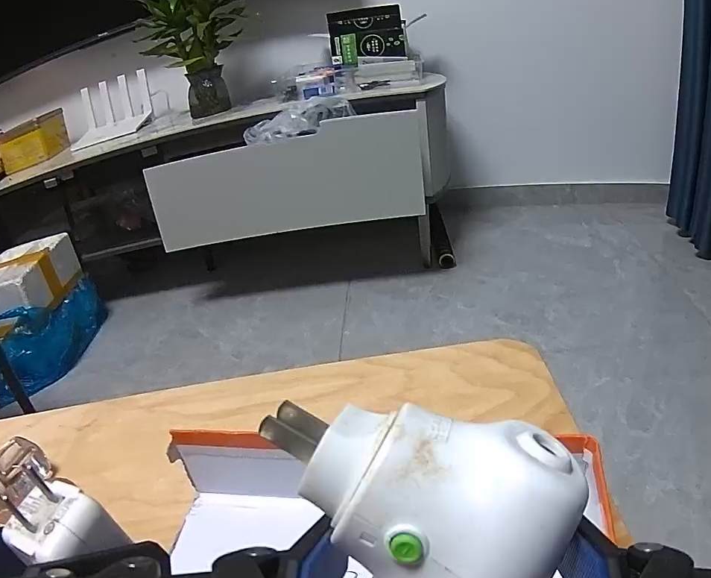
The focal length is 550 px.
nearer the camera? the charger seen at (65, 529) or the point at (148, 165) The charger seen at (65, 529).
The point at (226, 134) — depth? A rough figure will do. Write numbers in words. One hundred twenty-three centimetres.
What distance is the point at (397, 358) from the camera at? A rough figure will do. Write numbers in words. Forty centimetres.
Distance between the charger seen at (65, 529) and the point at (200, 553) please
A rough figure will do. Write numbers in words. Fifteen centimetres.
